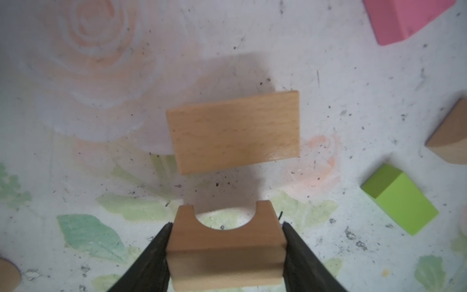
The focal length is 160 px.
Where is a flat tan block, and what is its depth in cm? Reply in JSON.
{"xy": [235, 131], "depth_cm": 7.4}
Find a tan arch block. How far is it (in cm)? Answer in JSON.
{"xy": [227, 242], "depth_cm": 7.9}
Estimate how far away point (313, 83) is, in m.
0.101
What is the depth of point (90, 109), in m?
0.095
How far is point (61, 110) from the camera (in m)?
0.094
